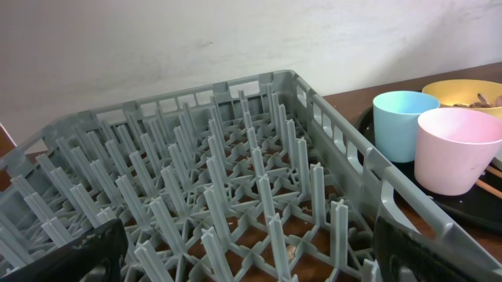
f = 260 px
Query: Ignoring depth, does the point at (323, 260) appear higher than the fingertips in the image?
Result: No.
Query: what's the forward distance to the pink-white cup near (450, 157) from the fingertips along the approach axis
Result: Around 16.2cm forward.
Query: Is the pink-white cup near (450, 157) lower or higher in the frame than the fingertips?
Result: The pink-white cup near (450, 157) is higher in the frame.
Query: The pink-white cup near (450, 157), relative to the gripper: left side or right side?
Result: Should be right.
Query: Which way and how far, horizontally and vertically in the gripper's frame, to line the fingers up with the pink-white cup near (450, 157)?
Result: Move the gripper 21.1cm right and 6.0cm down.
